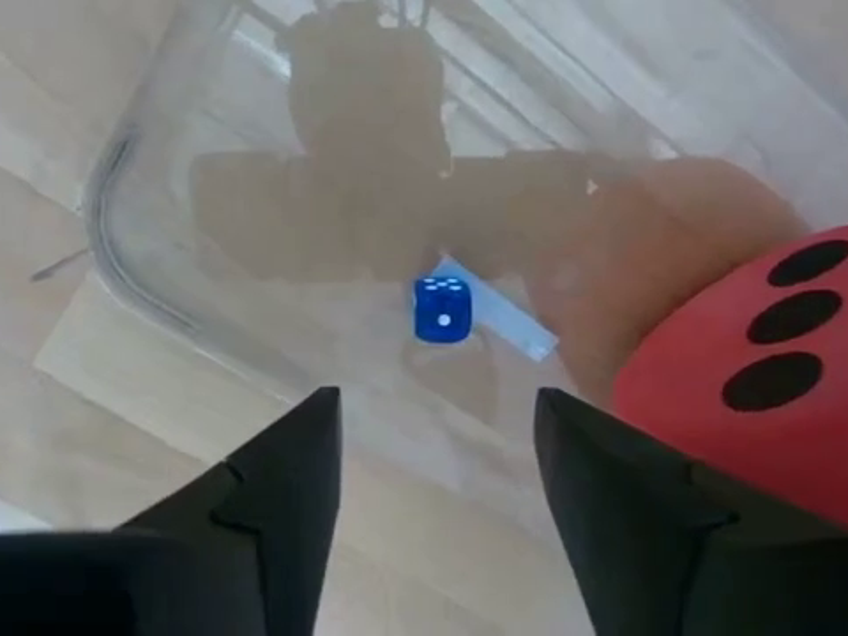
Side of the gripper the red die at pixel x=792, y=382 is on (as seen in the image): right
With the red die at pixel x=792, y=382 as reference, camera depth of the tiny blue die at pixel x=444, y=310: farther.
The horizontal direction the tiny blue die at pixel x=444, y=310 must move in the image to reach the red die at pixel x=792, y=382 is right.
